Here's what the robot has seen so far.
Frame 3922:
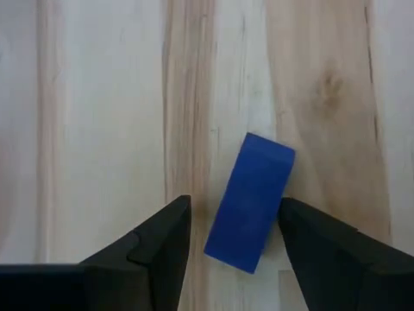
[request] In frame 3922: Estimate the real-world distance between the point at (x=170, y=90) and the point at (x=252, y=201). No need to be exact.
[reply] About 5 cm, straight-line.
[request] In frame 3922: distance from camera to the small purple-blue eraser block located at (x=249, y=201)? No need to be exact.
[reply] Roughly 9 cm from the viewpoint.
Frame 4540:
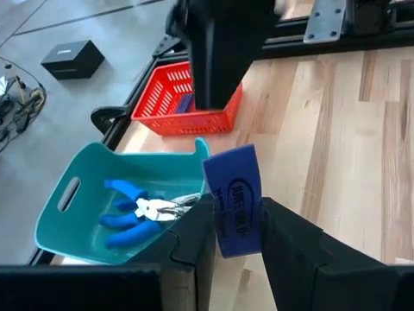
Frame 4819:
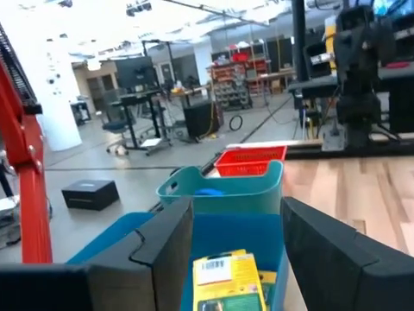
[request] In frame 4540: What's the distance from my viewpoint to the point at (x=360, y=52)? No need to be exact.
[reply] That's 38 cm.
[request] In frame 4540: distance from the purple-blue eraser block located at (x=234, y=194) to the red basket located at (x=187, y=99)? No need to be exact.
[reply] That's roughly 38 cm.
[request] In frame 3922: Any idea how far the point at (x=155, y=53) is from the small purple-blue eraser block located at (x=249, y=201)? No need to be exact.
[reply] Roughly 6 cm.
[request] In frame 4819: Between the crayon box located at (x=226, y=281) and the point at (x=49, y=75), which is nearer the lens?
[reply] The crayon box located at (x=226, y=281) is closer.
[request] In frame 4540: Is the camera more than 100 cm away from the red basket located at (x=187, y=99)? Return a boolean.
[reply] False
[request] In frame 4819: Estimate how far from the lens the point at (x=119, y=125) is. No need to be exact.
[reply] Close to 402 cm.
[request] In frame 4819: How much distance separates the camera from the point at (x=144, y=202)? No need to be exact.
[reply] It's about 268 cm away.
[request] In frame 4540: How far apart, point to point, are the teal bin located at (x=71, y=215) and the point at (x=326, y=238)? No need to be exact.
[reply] Looks like 35 cm.
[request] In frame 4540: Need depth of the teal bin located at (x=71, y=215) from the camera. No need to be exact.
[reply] 35 cm or so.
